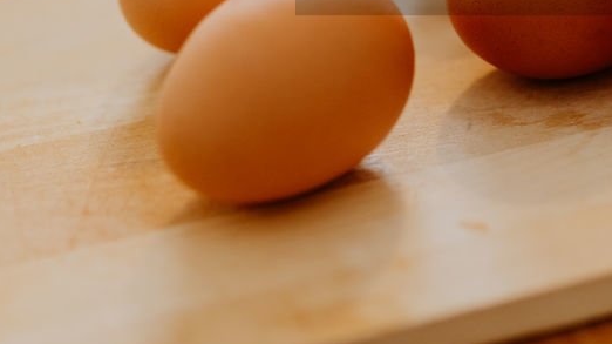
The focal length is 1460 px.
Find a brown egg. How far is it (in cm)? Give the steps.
Position in the image: (285, 88)
Edge pixels: (168, 166), (396, 9)
Apparent size = √((396 − 168)² + (166 − 9)²) = 277 px
Real size ≈ 5.4 cm
Distance = focal length × real size ÷ apparent size = 1460 × 5.4 ÷ 277 = 28.5 cm
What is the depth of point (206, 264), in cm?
27.9
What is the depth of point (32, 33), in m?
0.359
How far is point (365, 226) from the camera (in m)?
0.286
